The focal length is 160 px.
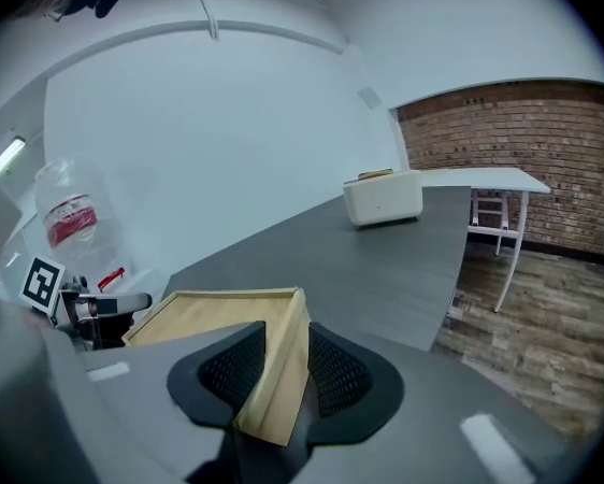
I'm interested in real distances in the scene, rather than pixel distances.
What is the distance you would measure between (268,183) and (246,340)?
0.833 metres

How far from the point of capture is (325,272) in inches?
11.98

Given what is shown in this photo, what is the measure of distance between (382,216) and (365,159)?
3.720ft

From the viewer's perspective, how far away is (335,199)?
1.035 metres

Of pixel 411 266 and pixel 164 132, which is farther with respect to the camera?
pixel 164 132

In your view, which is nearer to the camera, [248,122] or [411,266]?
[411,266]

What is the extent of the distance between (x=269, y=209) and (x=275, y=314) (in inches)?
30.12

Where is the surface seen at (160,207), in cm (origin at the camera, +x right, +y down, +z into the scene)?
(-59.0, -15.6, 53.7)

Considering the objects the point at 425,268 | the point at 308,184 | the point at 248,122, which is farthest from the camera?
the point at 308,184

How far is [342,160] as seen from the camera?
3.660 ft

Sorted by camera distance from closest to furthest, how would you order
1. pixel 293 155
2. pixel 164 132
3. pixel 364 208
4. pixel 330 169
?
pixel 364 208, pixel 164 132, pixel 293 155, pixel 330 169

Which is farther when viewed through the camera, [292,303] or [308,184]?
[308,184]

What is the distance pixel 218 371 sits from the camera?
5.8cm

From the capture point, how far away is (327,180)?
104.8 centimetres

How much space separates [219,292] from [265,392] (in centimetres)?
10.7

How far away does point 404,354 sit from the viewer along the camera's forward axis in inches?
4.92

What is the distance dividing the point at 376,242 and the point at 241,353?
1.142ft

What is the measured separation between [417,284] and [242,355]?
235mm

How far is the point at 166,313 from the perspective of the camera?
146 millimetres

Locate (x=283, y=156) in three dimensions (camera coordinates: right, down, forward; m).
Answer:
(-0.099, -0.477, 0.847)

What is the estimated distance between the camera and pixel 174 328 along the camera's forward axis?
0.126 meters

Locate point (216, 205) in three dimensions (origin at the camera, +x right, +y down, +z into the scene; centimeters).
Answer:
(-38.9, -17.0, 68.1)

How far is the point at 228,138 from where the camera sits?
667 millimetres
